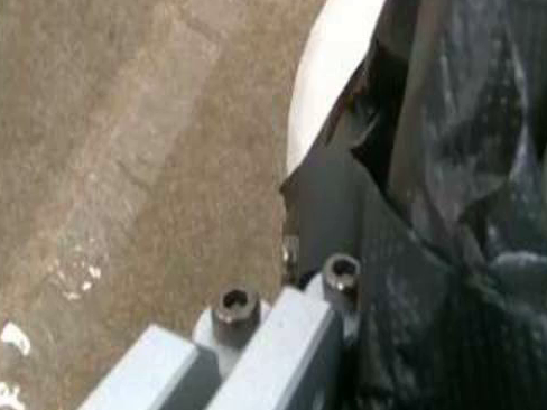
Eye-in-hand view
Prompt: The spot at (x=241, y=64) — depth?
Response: Roughly 48.0 centimetres.

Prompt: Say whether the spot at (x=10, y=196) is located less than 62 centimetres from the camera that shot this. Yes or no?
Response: Yes.

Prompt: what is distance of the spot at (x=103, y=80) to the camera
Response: Roughly 46.5 centimetres.

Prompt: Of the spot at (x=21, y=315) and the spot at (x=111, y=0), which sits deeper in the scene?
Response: The spot at (x=111, y=0).

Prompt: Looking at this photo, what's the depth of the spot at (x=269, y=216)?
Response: Roughly 44.1 centimetres.

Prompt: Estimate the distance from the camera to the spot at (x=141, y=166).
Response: Roughly 44.6 centimetres.

